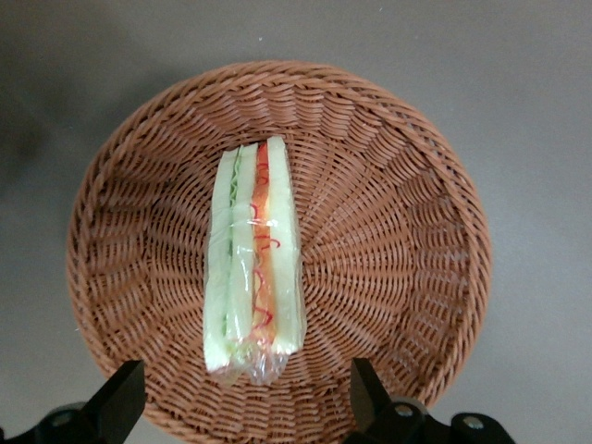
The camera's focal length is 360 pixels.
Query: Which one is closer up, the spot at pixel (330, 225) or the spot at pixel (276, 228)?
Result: The spot at pixel (276, 228), by the look of it.
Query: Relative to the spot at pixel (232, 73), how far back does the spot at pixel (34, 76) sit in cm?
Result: Approximately 5cm.
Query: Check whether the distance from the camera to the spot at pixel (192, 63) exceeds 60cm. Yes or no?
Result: No
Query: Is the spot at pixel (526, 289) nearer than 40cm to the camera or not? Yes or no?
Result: Yes
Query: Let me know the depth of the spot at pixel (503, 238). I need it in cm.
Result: 29cm or so.
